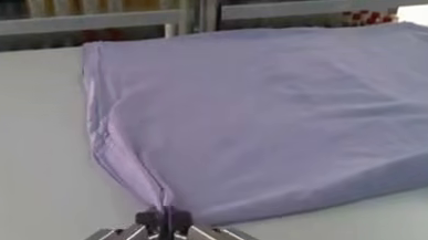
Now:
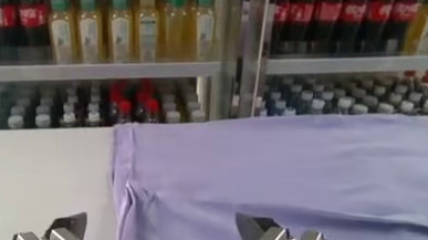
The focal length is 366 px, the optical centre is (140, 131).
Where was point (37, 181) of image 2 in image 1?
[22, 81]
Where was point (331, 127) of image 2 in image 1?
[257, 39]
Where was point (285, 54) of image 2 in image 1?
[239, 1]
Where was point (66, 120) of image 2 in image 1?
hidden
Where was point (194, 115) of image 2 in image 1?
hidden
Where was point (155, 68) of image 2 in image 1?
[122, 17]
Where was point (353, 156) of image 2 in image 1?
[268, 55]
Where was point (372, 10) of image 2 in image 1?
out of view
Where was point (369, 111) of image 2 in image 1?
hidden
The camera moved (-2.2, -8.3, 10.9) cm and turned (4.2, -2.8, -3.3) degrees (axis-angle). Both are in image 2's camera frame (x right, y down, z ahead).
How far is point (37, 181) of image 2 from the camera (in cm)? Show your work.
Match in image 1: (22, 81)
Lens distortion: small
Corrected for the turn = (22, 81) rotated by (-4.2, 2.8, 3.3) degrees = (45, 103)
Parallax in y = 103 - 181 = -78 px
Pixels from centre = 103 - 131 = -28 px
Depth = (focal length · move down - pixels from centre · move ahead) / parallax = (366 · (-8.3) - (-28) · 10.9) / (-78) = (-3037.8 - (-305.2)) / (-78) = -2732.6 / (-78) = 35.0 cm
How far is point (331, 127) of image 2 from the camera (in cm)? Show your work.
Match in image 1: (257, 39)
Lens distortion: small
Corrected for the turn = (257, 39) rotated by (-4.2, 2.8, 3.3) degrees = (279, 73)
Parallax in y = 73 - 127 = -54 px
Pixels from centre = 73 - 131 = -58 px
Depth = (focal length · move down - pixels from centre · move ahead) / parallax = (366 · (-8.3) - (-58) · 10.9) / (-54) = (-3037.8 - (-632.2)) / (-54) = -2405.6 / (-54) = 44.5 cm
